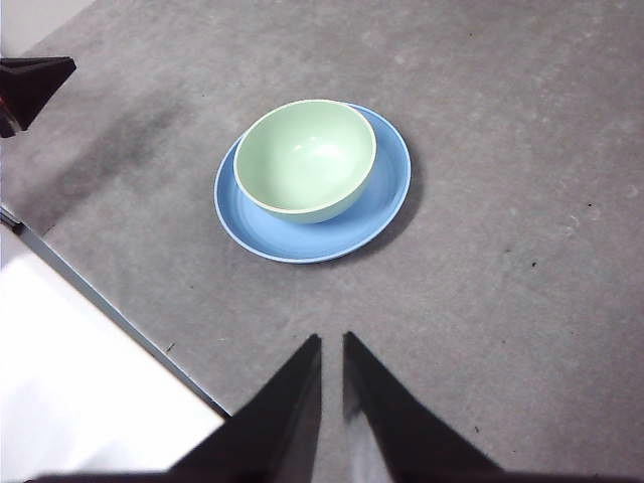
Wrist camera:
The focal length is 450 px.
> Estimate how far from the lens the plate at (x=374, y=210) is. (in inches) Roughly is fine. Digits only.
17
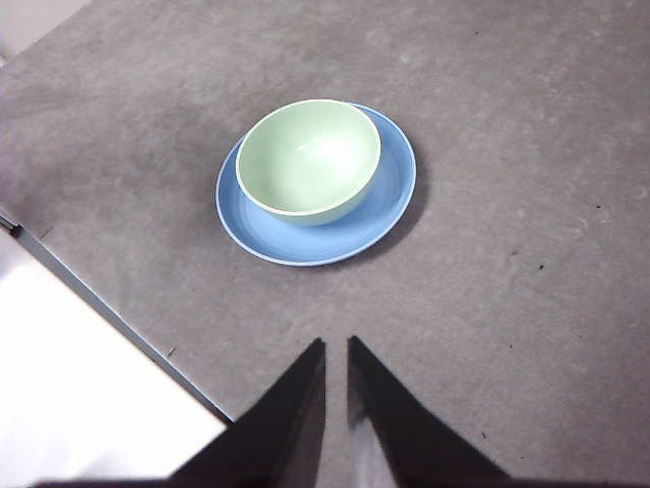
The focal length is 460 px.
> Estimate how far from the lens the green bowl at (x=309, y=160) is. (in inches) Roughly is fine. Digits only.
19
